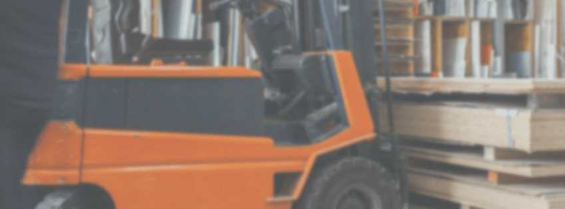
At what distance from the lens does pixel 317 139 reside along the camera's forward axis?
11.9ft

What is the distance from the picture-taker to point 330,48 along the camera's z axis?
12.7ft

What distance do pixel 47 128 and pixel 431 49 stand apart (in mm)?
3946

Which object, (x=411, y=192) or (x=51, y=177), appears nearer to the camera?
(x=51, y=177)

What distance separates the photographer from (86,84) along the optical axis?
3.04m

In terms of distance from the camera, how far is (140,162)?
3.15 m

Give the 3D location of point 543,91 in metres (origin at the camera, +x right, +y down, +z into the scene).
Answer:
(1.17, -0.06, 3.42)

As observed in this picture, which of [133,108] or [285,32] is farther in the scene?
[285,32]

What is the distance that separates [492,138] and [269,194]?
3.56ft

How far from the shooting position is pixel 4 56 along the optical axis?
4.81ft

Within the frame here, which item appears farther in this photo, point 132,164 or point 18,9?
point 132,164

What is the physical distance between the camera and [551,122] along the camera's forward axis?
3.39m

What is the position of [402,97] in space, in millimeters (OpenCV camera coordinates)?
(724, -40, 4667)

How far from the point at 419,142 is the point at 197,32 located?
5.53ft

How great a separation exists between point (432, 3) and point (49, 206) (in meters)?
3.98

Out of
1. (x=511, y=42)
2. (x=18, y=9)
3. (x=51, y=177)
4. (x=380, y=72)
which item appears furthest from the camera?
(x=511, y=42)

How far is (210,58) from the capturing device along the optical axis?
5.28 m

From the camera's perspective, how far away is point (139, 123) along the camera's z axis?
3.15 metres

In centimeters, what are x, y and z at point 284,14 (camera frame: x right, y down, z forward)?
(1, -47, 400)

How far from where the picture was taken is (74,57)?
3.02 metres

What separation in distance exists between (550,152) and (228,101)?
5.28 feet

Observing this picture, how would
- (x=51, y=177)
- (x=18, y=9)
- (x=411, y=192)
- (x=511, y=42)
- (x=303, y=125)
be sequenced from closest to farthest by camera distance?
1. (x=18, y=9)
2. (x=51, y=177)
3. (x=303, y=125)
4. (x=411, y=192)
5. (x=511, y=42)

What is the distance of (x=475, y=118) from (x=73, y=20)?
1929 mm
